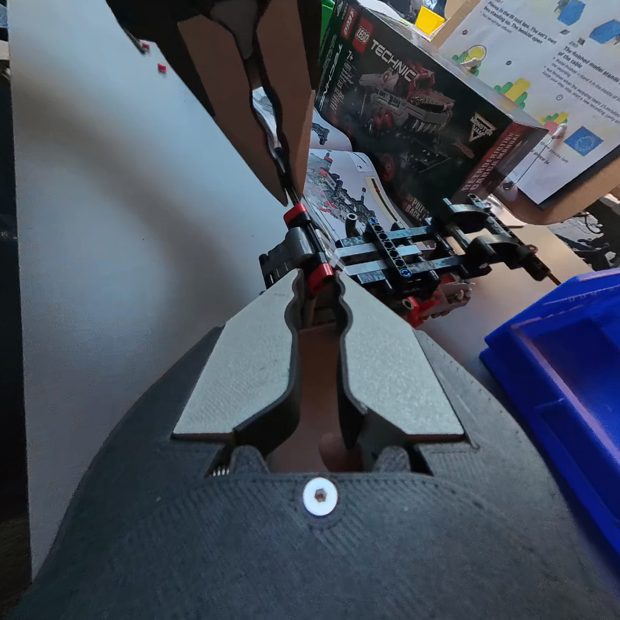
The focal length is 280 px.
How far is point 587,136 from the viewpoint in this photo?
0.327 m

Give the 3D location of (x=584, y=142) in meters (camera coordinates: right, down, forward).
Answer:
(0.334, -0.204, 0.328)

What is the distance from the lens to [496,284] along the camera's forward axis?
354mm

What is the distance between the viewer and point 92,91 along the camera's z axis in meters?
0.291

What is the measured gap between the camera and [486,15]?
38.2cm

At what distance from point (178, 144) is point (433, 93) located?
0.921 feet

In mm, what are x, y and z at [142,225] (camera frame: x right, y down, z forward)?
(-128, -66, 221)

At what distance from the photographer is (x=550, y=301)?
8.31 inches

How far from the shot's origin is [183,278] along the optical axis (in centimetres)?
20.7

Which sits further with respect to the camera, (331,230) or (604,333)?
(604,333)

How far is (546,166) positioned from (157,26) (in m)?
0.432

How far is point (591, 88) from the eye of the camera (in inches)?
12.76

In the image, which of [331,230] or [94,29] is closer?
[331,230]

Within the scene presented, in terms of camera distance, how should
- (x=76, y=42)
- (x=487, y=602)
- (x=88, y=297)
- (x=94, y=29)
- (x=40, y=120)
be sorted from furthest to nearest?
(x=94, y=29) > (x=76, y=42) > (x=40, y=120) > (x=88, y=297) > (x=487, y=602)

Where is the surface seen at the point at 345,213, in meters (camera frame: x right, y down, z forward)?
(0.042, -0.113, 0.325)

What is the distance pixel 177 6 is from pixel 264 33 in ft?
0.138

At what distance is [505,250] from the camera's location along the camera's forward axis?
18.0 centimetres

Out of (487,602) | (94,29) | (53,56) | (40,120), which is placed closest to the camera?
(487,602)

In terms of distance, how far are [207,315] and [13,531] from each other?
612 mm

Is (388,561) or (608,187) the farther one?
(608,187)

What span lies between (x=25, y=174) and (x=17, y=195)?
23 millimetres

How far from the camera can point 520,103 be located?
1.185ft

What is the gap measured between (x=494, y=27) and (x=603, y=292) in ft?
1.298
